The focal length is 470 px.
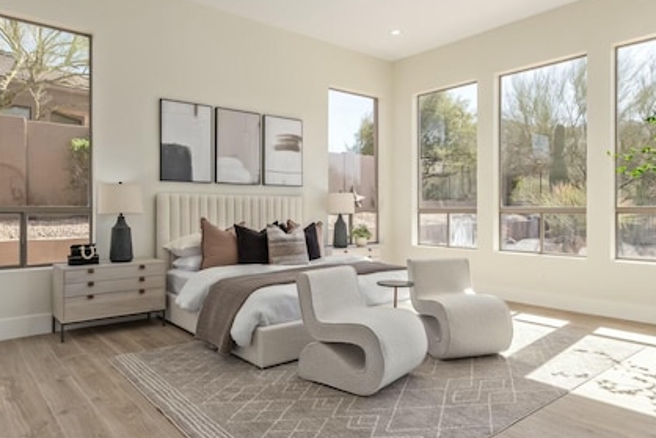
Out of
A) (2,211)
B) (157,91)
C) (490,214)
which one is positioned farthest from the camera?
(490,214)

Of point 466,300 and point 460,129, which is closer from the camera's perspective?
point 466,300

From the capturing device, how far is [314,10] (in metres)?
5.40

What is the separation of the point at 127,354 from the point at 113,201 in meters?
1.46

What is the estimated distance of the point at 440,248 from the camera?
6.77 m

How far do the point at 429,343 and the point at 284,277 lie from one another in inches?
50.1

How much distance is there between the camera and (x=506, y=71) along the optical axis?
592 cm

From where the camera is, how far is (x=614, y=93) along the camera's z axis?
5025 millimetres

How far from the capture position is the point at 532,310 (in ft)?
17.6

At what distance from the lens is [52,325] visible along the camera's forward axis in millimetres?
4423

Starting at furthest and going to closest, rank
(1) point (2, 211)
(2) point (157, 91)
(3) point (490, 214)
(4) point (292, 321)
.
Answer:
(3) point (490, 214), (2) point (157, 91), (1) point (2, 211), (4) point (292, 321)

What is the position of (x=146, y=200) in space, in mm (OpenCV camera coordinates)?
(-1906, -202, 4993)

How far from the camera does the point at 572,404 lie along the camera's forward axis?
282 centimetres

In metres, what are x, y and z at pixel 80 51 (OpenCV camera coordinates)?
(-2.42, -1.65, 4.64)

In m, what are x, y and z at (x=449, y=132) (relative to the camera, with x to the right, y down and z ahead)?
(1.75, -1.24, 6.71)

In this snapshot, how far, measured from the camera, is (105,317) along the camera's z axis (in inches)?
171

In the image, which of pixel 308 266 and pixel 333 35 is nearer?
pixel 308 266

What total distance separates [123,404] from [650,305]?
4853 mm

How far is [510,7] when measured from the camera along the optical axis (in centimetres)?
532

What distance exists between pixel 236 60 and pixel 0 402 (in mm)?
4159

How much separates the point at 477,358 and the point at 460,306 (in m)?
0.45

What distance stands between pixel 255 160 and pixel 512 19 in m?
3.61

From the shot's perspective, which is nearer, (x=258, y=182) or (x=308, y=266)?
(x=308, y=266)
